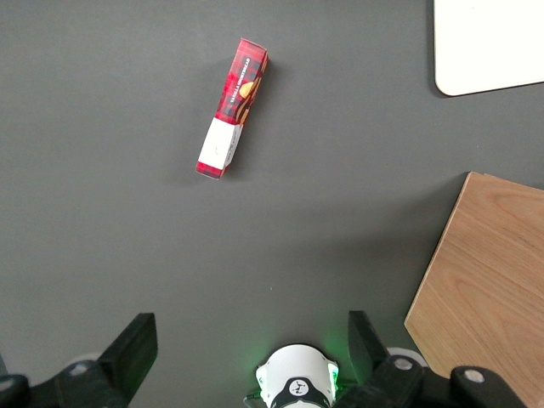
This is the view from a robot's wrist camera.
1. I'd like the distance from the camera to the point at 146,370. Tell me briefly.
Somewhere near 136 millimeters.
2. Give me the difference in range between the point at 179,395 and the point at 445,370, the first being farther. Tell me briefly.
Roughly 233 millimeters.
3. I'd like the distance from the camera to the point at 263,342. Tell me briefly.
745 millimeters or so.
